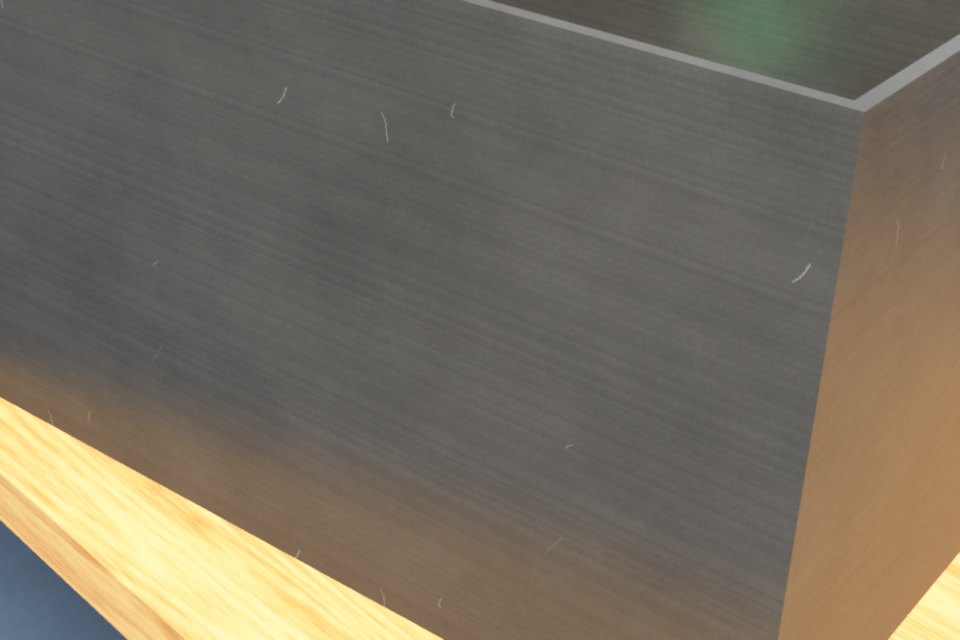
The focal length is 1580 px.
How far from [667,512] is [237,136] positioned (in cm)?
17.7

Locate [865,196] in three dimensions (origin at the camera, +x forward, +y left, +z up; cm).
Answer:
(37.5, -9.2, 2.9)

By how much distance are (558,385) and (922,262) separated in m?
0.106

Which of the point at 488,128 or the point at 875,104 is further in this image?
the point at 488,128

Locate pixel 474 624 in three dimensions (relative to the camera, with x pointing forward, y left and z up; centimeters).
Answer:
(51.2, 0.2, -9.9)

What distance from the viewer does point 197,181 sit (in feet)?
1.684

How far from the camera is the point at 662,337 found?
0.418m

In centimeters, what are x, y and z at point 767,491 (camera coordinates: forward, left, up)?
(41.6, -7.6, -4.5)

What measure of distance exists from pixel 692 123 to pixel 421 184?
95mm

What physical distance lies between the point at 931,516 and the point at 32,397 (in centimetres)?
34.7

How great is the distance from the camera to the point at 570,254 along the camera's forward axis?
42.7 cm

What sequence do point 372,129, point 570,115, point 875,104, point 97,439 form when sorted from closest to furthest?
point 875,104 → point 570,115 → point 372,129 → point 97,439

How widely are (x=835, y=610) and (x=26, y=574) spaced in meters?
1.531

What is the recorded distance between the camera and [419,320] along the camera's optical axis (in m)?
0.474

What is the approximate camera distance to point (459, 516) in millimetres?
497

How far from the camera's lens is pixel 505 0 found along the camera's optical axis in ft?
2.569

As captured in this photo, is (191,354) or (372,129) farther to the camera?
(191,354)

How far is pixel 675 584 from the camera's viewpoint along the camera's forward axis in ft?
1.476

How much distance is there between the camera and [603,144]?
1.332 ft

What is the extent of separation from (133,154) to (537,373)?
0.555ft

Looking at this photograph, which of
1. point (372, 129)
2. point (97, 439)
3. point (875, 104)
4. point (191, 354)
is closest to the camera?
point (875, 104)

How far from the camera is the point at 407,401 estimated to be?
491mm
